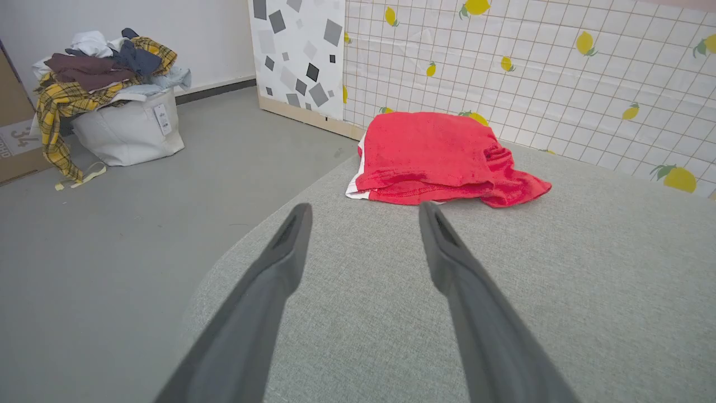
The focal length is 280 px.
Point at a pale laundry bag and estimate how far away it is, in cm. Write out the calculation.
Location: (128, 128)
Edge pixels: (122, 105), (138, 163)
Apparent size = sqrt((138 - 122)^2 + (163 - 105)^2) = 60 px
True size: about 21.9 cm
Distance = focal length * true size / apparent size = 280 * 21.9 / 60 = 102.2 cm
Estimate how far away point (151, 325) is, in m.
0.570
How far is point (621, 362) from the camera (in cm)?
18.0
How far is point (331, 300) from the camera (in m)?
0.218
